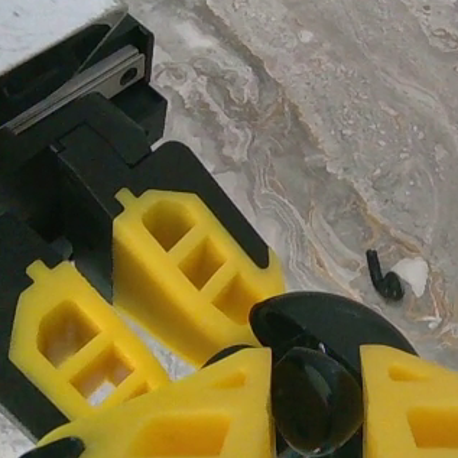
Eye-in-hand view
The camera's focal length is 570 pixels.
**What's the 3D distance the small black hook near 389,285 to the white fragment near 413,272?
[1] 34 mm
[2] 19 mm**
[2]

